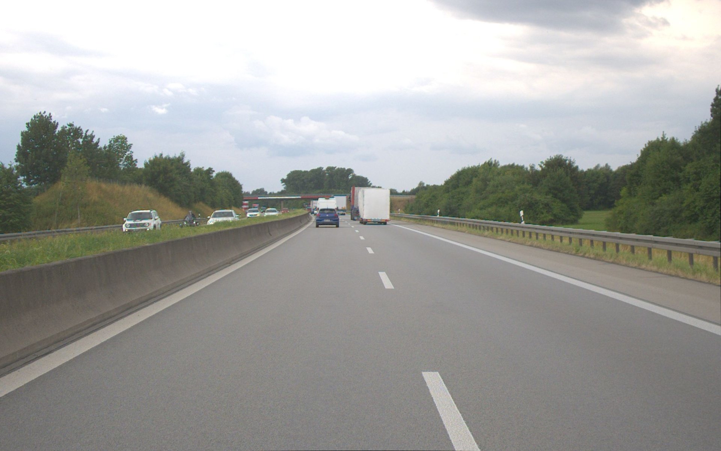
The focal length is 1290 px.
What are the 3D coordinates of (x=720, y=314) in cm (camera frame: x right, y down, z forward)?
(493, 127, 1748)

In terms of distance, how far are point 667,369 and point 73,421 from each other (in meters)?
5.58

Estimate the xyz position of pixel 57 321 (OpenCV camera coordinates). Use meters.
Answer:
(-3.31, 1.09, 14.17)

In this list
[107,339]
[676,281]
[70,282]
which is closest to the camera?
[107,339]

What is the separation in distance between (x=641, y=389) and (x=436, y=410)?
6.82ft

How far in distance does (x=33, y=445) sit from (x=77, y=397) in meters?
1.97

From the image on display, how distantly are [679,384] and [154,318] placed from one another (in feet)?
27.3

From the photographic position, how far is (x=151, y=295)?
64.9ft

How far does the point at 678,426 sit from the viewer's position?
8969 mm

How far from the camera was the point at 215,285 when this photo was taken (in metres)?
23.9

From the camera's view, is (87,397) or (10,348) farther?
(10,348)

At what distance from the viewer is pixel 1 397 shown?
10055mm

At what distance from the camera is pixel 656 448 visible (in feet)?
26.4

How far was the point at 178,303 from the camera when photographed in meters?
19.4

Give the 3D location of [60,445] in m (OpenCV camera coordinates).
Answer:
(-1.88, 1.41, 8.12)

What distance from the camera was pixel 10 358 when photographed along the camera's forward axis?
11883 millimetres

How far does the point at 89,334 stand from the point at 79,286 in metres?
1.06

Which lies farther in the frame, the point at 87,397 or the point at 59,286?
the point at 59,286

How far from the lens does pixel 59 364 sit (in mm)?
12164

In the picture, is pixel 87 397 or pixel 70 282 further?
pixel 70 282

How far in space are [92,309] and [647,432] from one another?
9123 mm

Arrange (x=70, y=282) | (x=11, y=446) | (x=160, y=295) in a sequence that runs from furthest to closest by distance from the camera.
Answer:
(x=160, y=295) > (x=70, y=282) > (x=11, y=446)

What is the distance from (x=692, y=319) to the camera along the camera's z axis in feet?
55.5
